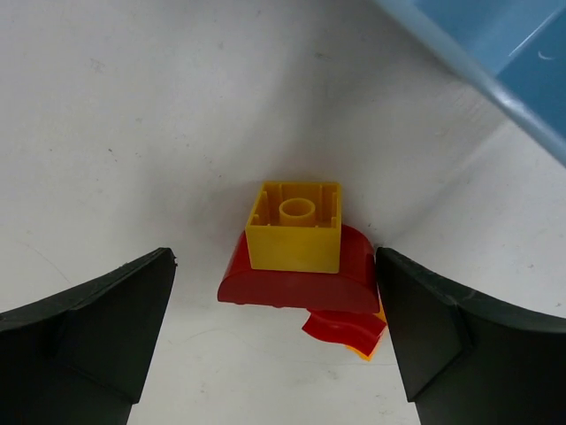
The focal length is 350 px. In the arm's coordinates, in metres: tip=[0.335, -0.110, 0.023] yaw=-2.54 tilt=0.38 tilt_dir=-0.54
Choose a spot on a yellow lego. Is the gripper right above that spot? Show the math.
Yellow lego: pixel (294, 226)
Spot straight below the gripper: (272, 255)
Error right in the image ≈ 0.012 m
Error up in the image ≈ 0.027 m
Image right, in the arm's axes = (cos(yaw), sin(yaw)) = (cos(-2.54), sin(-2.54)) = (-0.824, -0.566)
Image up, in the arm's axes = (-sin(yaw), cos(yaw)) = (0.566, -0.824)
Move = error right × image right + error up × image up = 0.012 × (-0.824, -0.566) + 0.027 × (0.566, -0.824) = (0.005, -0.029) m
Goal = tip + move = (0.335, -0.110) + (0.005, -0.029) = (0.340, -0.139) m
Distance to move = √(0.005² + (-0.029)²) = 0.029 m
Lined up (within 0.02 m)? 0.029 ≥ 0.02, so no
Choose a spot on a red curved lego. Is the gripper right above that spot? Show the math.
Red curved lego: pixel (358, 331)
Spot straight below the gripper: (272, 255)
Error right in the image ≈ 0.040 m
Error up in the image ≈ -0.034 m
Image right, in the arm's axes = (cos(yaw), sin(yaw)) = (cos(-2.54), sin(-2.54)) = (-0.824, -0.566)
Image up, in the arm's axes = (-sin(yaw), cos(yaw)) = (0.566, -0.824)
Move = error right × image right + error up × image up = 0.040 × (-0.824, -0.566) + (-0.034) × (0.566, -0.824) = (-0.052, 0.005) m
Goal = tip + move = (0.335, -0.110) + (-0.052, 0.005) = (0.283, -0.105) m
Distance to move = √((-0.052)² + 0.005²) = 0.052 m
Lined up (within 0.02 m)? 0.052 ≥ 0.02, so no
